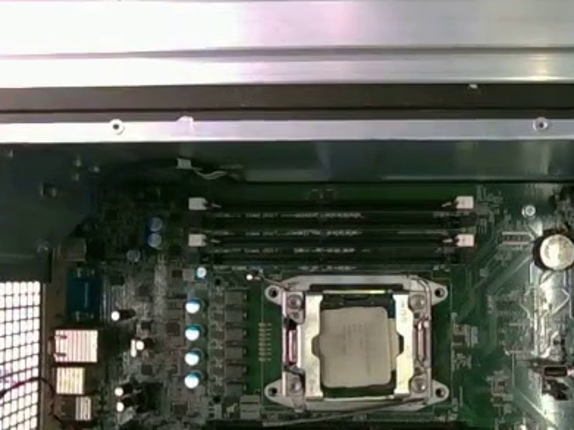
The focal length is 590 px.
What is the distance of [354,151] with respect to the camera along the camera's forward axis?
0.268m

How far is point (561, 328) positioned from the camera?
316 millimetres

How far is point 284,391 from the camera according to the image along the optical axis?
1.059 ft

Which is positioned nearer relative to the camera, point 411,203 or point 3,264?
point 3,264

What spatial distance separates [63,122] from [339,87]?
0.298 ft

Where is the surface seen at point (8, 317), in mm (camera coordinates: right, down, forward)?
(-130, 48, 280)

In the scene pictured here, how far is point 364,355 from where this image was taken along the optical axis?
1.040ft

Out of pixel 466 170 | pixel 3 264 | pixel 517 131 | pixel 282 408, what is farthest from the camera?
pixel 282 408

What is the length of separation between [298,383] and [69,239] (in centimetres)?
14.7

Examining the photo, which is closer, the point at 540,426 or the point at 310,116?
the point at 310,116

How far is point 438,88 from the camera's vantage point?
18.5 centimetres

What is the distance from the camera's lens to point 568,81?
0.185 metres

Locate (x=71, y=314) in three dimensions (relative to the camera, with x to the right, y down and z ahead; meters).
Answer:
(-0.119, 0.056, 0.331)

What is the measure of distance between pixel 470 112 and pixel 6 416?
9.66 inches

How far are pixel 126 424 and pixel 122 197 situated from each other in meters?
0.129

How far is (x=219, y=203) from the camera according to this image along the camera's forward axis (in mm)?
339

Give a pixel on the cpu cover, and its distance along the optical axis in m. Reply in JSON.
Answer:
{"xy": [288, 345], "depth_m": 0.320}

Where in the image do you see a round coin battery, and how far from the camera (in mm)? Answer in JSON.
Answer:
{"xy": [555, 253], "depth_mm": 315}

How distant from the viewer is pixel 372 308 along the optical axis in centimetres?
31.9
